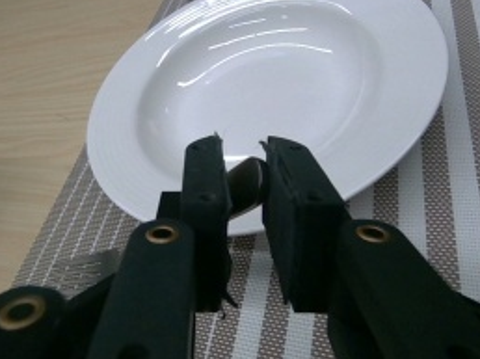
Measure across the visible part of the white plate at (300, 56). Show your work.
Actual size ≈ 20.7 cm
Edges: (94, 109), (447, 69)
Size in pixels = √((447 - 94)² + (109 - 69)²) = 355 px
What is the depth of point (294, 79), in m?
0.263
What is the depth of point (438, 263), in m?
0.173
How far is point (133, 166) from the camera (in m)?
0.234
